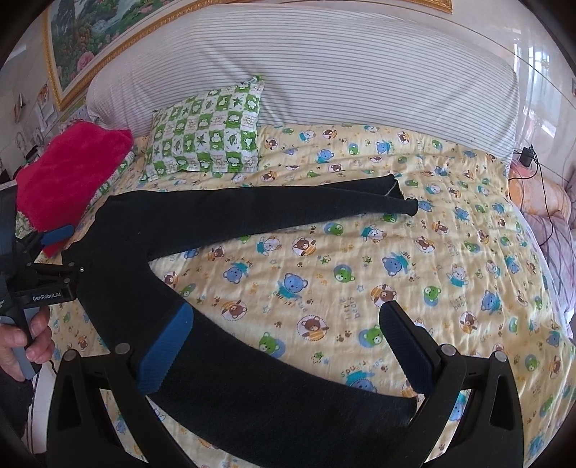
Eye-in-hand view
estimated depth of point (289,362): 0.194 m
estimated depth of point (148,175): 0.490 m
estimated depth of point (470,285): 0.207 m
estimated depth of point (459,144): 0.378 m
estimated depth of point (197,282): 0.286 m
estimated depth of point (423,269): 0.240 m
